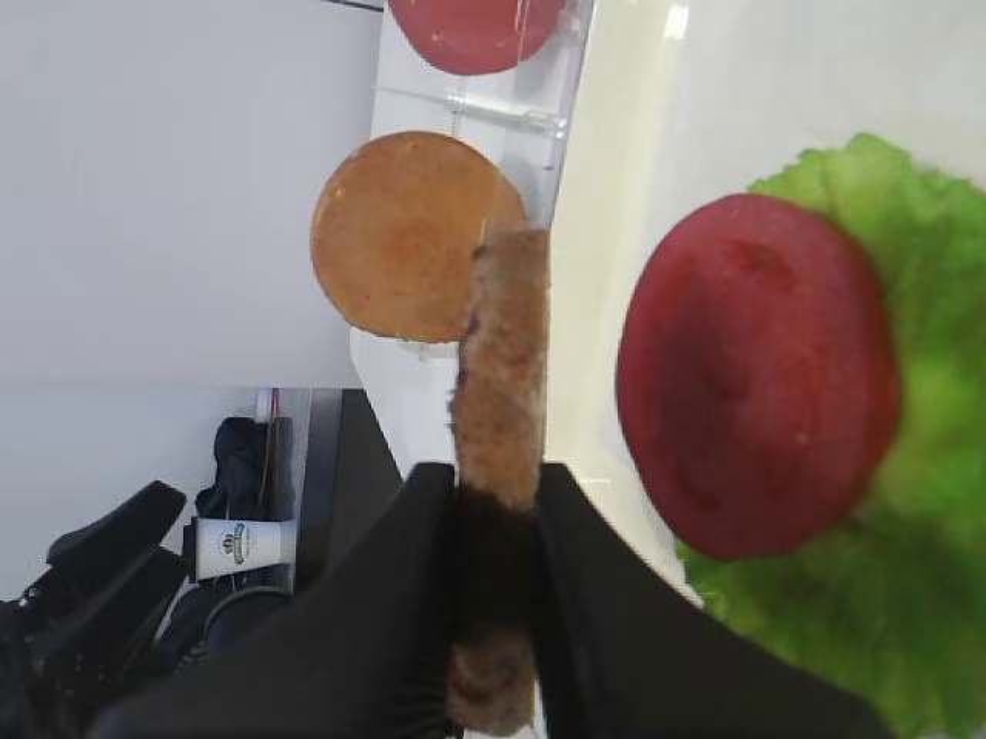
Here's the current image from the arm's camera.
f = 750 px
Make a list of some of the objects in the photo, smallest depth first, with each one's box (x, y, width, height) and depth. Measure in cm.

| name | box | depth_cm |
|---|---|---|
| green lettuce leaf | [682, 134, 304, 603] | 13.9 |
| red tomato slice | [616, 194, 284, 366] | 16.1 |
| red tomato slice | [390, 0, 175, 75] | 31.5 |
| brown round patty | [311, 131, 216, 211] | 32.8 |
| clear plastic tray | [371, 0, 224, 360] | 36.8 |
| white paper cup | [183, 517, 114, 65] | 103.6 |

